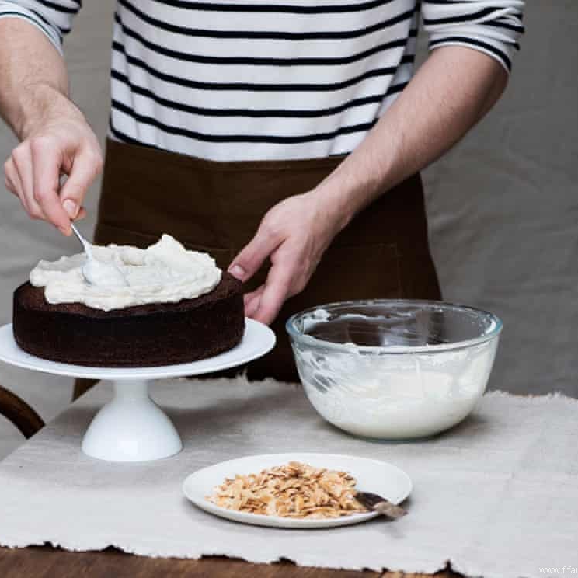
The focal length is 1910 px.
Can you estimate how long the frosting swirl at column 138, row 269 is, in meters?
0.19
How far away from the viewer does the frosting swirl at column 138, row 269 sit, in meters?
2.00
which is larger the glass mixing bowl at column 395, row 363 or the chocolate cake at column 130, row 329
chocolate cake
Estimate the true distance between the glass mixing bowl at column 395, row 363 and the chocolate cake at column 130, row 329. I need it in meters.
0.26
